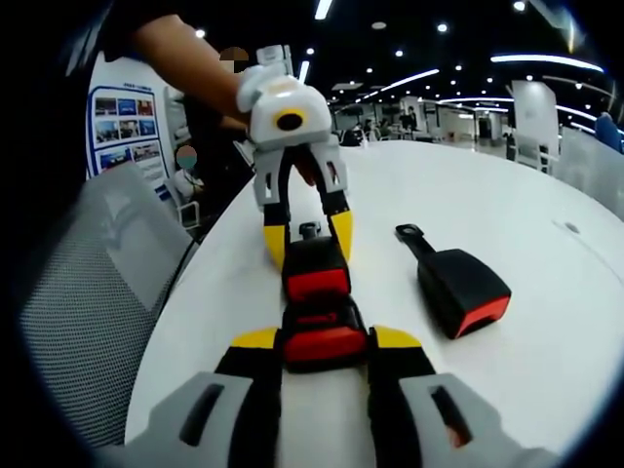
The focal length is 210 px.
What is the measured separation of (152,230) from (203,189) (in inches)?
40.34

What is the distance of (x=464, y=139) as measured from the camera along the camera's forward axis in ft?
13.699

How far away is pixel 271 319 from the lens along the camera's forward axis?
0.149m

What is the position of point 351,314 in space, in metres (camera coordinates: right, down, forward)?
(0.019, 0.044, 0.113)

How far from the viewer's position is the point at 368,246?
21.9 centimetres

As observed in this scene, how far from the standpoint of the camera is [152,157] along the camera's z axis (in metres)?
1.454

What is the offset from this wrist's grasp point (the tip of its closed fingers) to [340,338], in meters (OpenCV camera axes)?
(0.007, -0.009, -0.026)

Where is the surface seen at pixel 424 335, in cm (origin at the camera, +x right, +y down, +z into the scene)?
(7.0, 6.5, 11.3)

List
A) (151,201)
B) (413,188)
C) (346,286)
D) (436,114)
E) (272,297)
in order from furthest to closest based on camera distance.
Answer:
(436,114)
(413,188)
(151,201)
(272,297)
(346,286)

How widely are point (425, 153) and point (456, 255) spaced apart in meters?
0.810

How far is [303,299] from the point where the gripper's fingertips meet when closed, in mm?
27

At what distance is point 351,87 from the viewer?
4659 millimetres

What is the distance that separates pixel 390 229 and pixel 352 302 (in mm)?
144

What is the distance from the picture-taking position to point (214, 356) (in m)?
0.120

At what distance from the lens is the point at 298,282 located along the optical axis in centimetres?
14.2

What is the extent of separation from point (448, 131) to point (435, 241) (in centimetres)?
615.0

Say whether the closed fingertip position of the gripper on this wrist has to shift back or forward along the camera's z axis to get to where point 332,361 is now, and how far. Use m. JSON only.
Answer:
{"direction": "back", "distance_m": 0.025}

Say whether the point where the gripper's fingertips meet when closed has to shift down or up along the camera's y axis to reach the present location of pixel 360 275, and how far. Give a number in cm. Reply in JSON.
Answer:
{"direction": "up", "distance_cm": 2.9}

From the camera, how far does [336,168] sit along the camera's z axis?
0.637 feet

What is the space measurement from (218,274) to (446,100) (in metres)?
6.535

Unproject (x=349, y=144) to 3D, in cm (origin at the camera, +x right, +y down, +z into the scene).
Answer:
(21.0, -64.8, 130.4)

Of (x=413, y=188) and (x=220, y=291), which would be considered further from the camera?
(x=413, y=188)

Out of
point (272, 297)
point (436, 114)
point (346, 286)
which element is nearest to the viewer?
point (346, 286)

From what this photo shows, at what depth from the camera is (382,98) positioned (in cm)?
467.7

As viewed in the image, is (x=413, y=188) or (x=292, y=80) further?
(x=413, y=188)

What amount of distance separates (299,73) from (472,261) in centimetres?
503.0

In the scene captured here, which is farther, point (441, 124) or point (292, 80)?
point (441, 124)
